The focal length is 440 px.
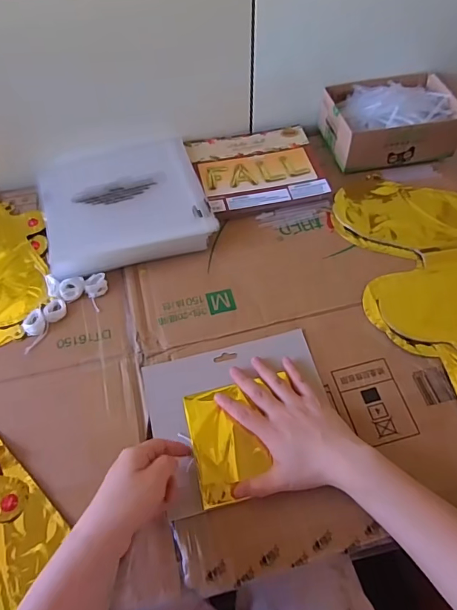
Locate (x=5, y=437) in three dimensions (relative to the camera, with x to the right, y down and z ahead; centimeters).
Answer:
(-23.6, 14.0, 46.6)

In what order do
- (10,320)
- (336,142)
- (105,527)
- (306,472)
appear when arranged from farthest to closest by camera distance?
(336,142)
(10,320)
(306,472)
(105,527)

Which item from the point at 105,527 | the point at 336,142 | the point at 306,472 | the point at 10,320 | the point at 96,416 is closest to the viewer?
the point at 105,527

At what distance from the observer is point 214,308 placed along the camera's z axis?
554 millimetres

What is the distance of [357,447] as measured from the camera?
419mm

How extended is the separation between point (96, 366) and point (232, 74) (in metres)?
0.491

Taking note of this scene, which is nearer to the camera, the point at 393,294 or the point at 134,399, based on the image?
the point at 134,399

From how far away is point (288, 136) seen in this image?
2.349 feet

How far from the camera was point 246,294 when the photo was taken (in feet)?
1.852

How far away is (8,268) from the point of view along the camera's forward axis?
0.576 meters

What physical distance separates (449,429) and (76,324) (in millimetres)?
446

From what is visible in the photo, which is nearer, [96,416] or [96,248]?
[96,416]

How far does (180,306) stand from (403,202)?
0.360m

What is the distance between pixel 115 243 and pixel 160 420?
0.807 ft

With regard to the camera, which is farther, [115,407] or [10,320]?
[10,320]

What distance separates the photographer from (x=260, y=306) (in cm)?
55.6

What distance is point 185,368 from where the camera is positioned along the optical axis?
20.04 inches

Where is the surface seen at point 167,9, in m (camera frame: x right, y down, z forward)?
(-0.087, -0.420, 0.627)

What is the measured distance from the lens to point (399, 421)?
18.86 inches

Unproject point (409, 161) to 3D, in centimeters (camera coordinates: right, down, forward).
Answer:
(28.2, -22.3, 68.7)

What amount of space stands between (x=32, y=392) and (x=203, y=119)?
0.487 m

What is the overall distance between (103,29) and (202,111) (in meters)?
0.177

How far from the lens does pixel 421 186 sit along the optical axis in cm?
67.9
